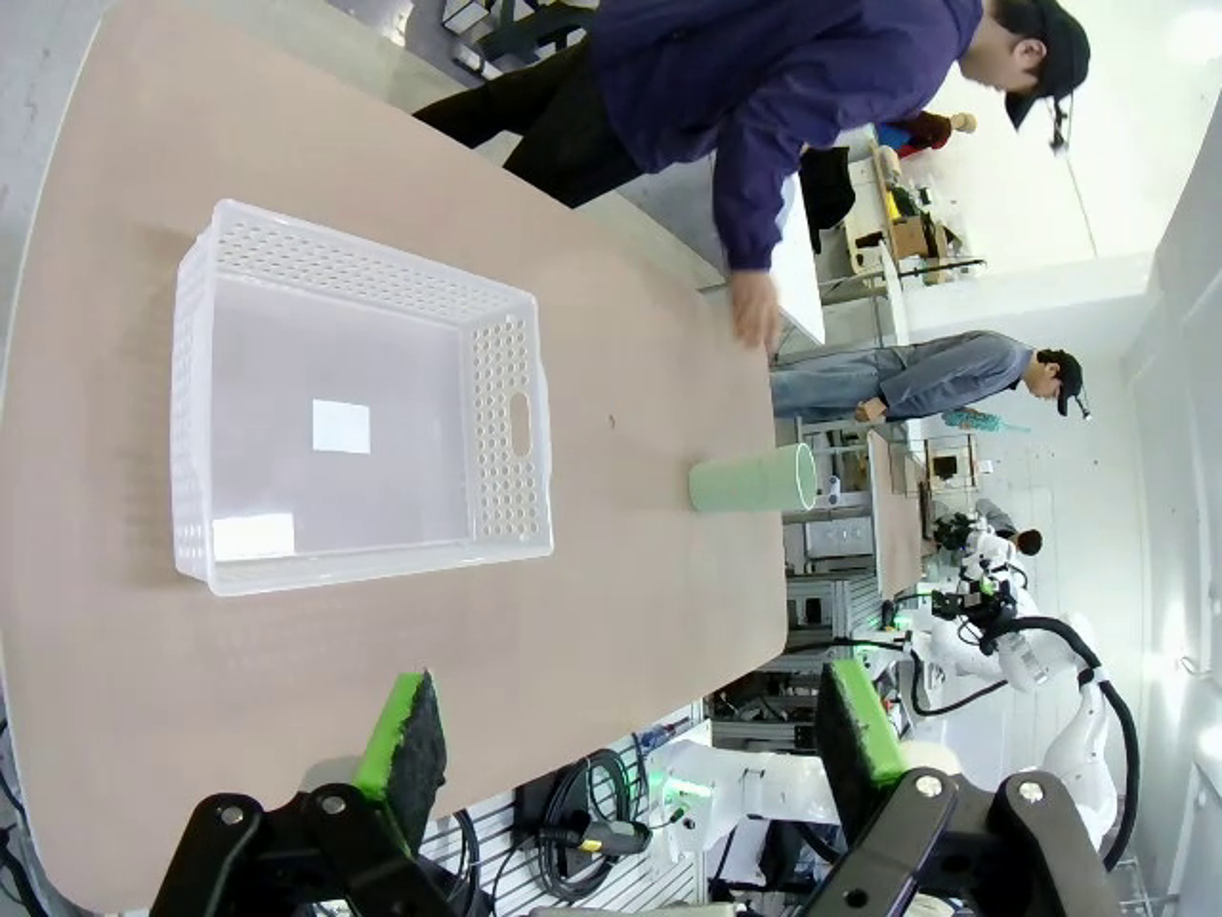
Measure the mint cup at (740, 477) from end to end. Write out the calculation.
Real span ~ 16.7 cm
Edges: (690, 477), (816, 477)
Span in the image = 816 - 690 = 126 px
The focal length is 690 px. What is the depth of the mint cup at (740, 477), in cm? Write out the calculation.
Distance = focal length * real span / span in the image = 690 * 16.7 / 126 = 91.5 cm
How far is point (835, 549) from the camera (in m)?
3.076
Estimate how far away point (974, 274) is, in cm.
349.5
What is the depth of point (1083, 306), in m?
3.163
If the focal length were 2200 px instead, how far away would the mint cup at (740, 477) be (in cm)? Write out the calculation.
Distance = focal length * real span / span in the image = 2200 * 16.7 / 126 = 291.6 cm
